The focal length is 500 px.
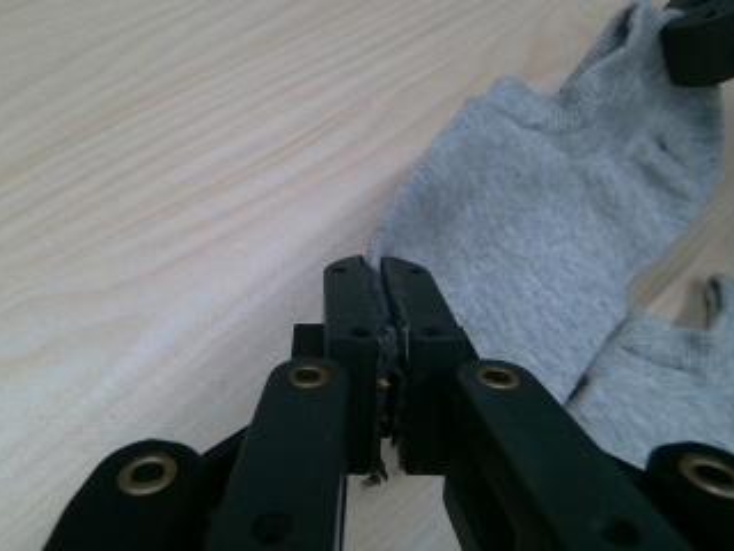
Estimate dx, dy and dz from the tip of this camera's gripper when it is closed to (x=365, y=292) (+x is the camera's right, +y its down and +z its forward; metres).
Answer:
(-0.002, -0.003, -0.016)

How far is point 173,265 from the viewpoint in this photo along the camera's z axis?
0.163m

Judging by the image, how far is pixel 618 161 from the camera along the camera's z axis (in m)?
0.184

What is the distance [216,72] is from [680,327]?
20.6cm

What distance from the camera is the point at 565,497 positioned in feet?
0.173

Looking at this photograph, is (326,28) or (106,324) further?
(326,28)

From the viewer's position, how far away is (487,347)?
0.476 feet

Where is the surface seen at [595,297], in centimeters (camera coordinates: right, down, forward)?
(7.4, 0.7, 16.7)

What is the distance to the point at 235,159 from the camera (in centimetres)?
19.1

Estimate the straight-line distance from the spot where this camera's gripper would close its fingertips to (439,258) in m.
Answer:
0.049

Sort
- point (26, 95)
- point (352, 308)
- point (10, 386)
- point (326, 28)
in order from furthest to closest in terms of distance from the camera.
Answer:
point (326, 28), point (26, 95), point (10, 386), point (352, 308)

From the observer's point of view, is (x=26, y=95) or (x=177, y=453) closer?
(x=177, y=453)

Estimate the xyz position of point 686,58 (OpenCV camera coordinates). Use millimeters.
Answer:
(99, -68, 162)

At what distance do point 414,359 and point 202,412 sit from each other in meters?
0.086

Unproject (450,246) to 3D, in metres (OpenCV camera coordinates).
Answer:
(0.026, -0.009, 0.160)

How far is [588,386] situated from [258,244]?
11.6cm

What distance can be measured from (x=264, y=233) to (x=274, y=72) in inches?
3.48

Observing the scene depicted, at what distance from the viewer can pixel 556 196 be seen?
0.175 m

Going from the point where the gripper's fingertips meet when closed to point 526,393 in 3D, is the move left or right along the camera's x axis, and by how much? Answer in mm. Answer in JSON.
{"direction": "right", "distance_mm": 20}

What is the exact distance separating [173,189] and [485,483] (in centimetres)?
15.3

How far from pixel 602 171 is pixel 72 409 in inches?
7.42

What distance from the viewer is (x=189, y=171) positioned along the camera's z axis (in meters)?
0.184

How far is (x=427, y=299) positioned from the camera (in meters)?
0.093

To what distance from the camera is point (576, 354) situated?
0.153 metres

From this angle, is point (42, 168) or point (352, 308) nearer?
point (352, 308)

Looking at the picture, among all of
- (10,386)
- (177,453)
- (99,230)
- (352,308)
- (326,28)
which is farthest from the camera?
(326,28)

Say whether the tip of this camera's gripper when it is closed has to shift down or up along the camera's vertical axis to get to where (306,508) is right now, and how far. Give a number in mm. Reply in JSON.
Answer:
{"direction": "down", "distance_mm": 18}
